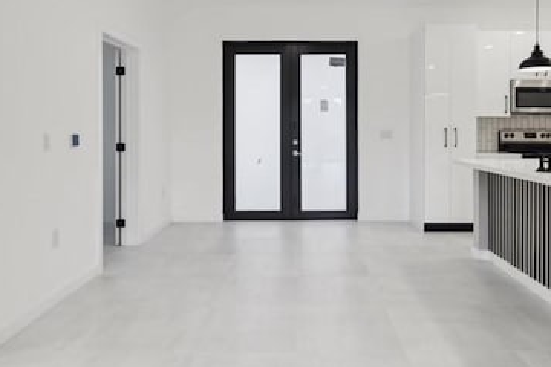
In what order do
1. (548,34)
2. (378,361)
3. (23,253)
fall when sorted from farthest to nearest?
1. (548,34)
2. (23,253)
3. (378,361)

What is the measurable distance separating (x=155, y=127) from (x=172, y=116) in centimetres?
68

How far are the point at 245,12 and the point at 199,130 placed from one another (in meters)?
1.64

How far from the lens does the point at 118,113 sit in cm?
495

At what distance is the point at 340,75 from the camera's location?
19.7 ft

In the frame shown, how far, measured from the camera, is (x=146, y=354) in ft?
8.80

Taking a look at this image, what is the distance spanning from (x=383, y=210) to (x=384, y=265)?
6.61ft

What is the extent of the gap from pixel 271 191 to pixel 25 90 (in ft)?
11.9

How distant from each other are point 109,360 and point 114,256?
223 cm

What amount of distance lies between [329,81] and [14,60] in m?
3.93

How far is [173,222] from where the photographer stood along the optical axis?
6.25 meters

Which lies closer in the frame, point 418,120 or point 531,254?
point 531,254

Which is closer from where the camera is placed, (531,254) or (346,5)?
(531,254)

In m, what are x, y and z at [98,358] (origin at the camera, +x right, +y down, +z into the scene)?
(-0.92, 0.91, 2.66)

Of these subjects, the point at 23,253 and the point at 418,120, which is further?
the point at 418,120

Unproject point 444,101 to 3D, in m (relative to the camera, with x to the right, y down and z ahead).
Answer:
(2.02, -0.98, 5.39)

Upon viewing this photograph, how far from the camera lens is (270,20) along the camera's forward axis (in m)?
5.90

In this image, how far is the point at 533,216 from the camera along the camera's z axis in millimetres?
3408

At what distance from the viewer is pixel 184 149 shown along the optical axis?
6184 mm

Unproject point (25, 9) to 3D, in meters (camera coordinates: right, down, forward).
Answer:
(-1.54, -1.09, 2.93)

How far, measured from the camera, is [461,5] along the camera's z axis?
5.71 meters

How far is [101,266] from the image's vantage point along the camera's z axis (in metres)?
4.24

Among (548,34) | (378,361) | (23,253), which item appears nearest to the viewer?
(378,361)
